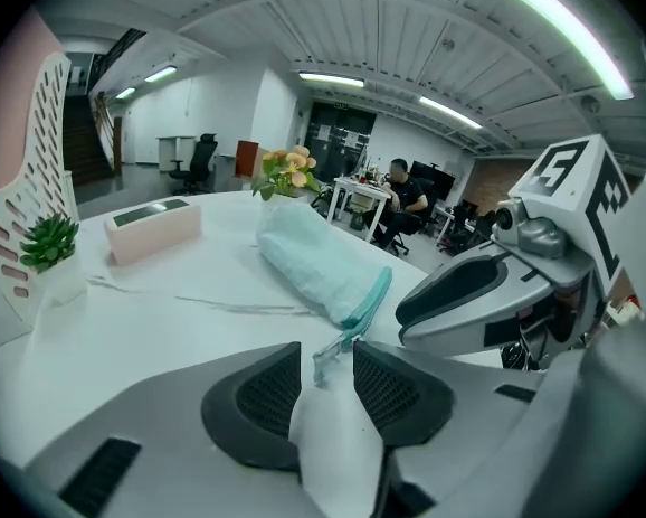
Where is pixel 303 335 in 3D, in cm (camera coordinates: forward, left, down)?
(14.0, 1.7, 6.7)

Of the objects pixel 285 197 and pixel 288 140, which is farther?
pixel 288 140

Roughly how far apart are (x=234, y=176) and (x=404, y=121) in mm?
4146

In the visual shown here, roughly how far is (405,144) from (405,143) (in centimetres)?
2.9

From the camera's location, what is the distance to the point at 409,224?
190.0 cm

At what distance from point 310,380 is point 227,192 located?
0.507 m

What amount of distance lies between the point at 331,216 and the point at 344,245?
63.53 inches

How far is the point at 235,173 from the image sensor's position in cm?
255.0

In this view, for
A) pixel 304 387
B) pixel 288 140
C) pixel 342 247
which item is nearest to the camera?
pixel 304 387

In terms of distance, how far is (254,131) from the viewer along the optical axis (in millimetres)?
2378

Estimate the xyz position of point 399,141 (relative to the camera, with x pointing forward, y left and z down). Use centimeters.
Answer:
(352.1, -191.7, -297.0)

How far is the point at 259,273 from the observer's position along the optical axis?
194 mm

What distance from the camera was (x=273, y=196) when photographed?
249 millimetres

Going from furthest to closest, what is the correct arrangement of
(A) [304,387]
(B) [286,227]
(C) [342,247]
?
(C) [342,247], (B) [286,227], (A) [304,387]

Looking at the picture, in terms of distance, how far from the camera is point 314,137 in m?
3.967

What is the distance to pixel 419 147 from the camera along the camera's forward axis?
3453 mm

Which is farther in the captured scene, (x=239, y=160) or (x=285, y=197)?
(x=239, y=160)

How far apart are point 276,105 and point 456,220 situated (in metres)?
4.025

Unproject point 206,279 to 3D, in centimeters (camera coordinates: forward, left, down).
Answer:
(16.4, 12.8, 2.2)

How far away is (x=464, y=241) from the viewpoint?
8.160 ft

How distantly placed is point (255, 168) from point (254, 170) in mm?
58

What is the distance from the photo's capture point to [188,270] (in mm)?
166

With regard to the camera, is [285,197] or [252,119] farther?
[252,119]
